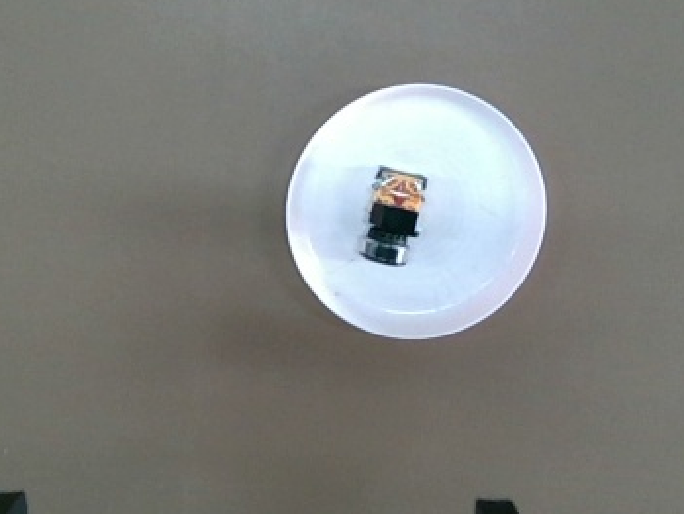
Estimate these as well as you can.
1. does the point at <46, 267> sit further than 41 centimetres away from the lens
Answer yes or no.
Yes
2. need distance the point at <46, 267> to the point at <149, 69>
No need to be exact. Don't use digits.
Seventeen centimetres
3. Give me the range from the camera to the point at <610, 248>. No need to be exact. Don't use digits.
Fifty-seven centimetres
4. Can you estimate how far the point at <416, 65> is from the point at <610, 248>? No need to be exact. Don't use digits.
Twenty centimetres
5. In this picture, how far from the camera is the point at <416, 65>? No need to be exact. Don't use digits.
Fifty-four centimetres
